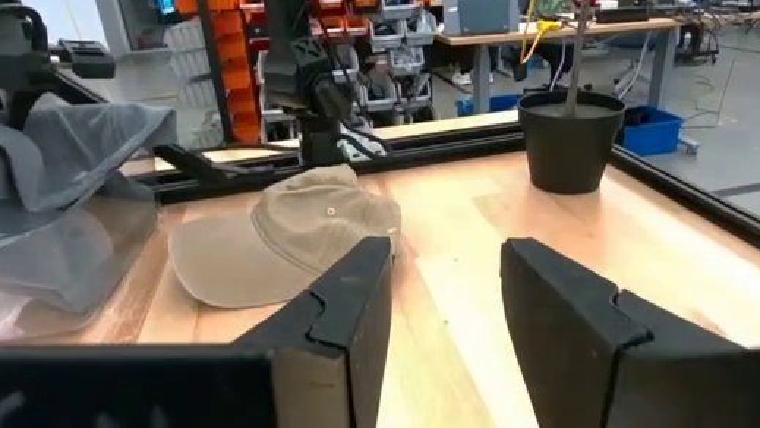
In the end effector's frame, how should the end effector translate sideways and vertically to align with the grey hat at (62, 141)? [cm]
left by 29.9; down by 6.6

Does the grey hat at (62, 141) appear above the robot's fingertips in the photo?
yes

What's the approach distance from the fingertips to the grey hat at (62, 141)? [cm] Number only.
28.6

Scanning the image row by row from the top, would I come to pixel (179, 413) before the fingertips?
no

